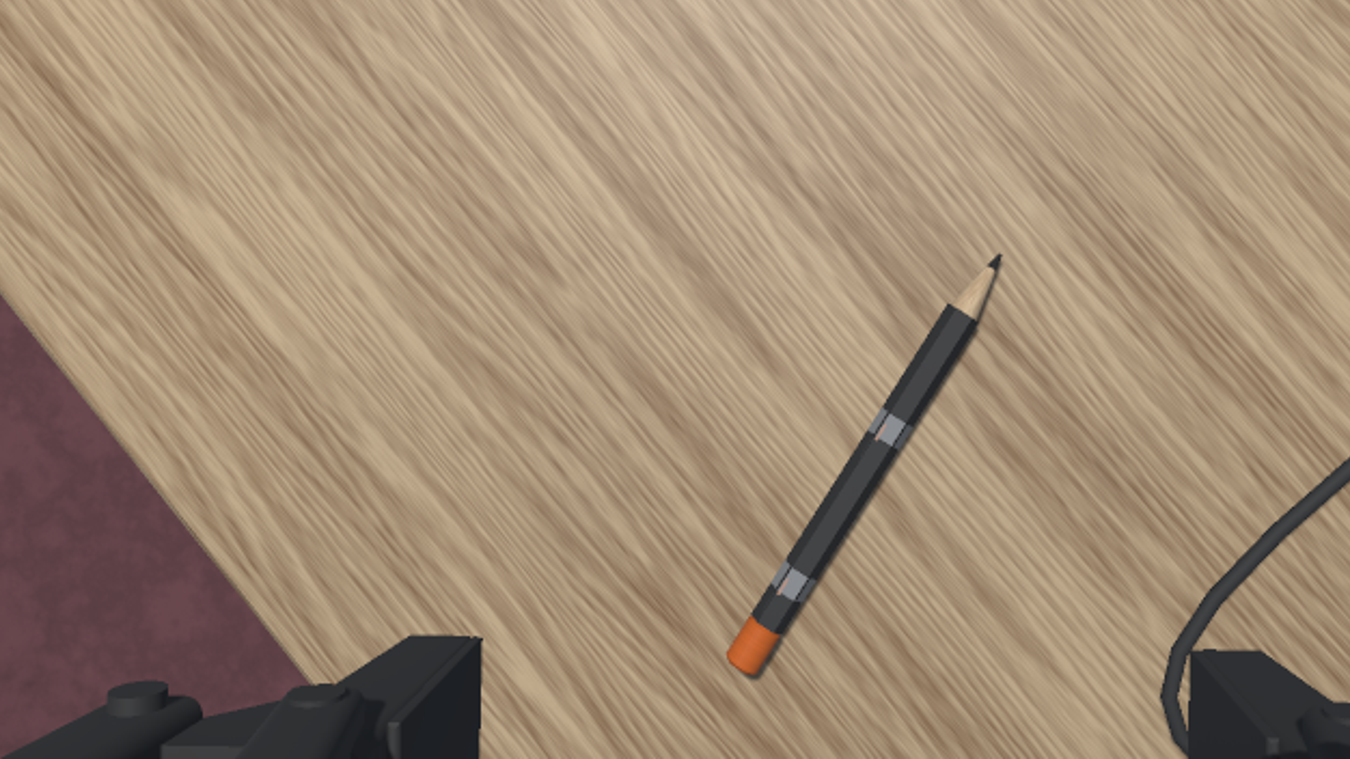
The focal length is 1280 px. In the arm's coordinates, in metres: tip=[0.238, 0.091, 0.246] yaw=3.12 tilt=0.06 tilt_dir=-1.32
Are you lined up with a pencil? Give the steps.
Pencil: pixel (859, 475)
Where the gripper would land: (852, 485)
Gap right in the picture: about 0.002 m
Gap up in the picture: about 0.002 m
Picture right, in the arm's axes = (cos(yaw), sin(yaw)) = (cos(3.12), sin(3.12)) = (-1.000, 0.022)
Picture up, in the arm's axes = (-sin(yaw), cos(yaw)) = (-0.022, -1.000)
Move = gap right * picture right + gap up * picture up = 0.002 * (-1.000, 0.022) + 0.002 * (-0.022, -1.000) = (-0.002, -0.002) m
New position = tip + move = (0.238, 0.091) + (-0.002, -0.002) = (0.236, 0.089) m
Distance to move = sqrt((-0.002)^2 + (-0.002)^2) = 0.003 m
Lined up (within 0.02 m)? 0.003 < 0.02, so yes
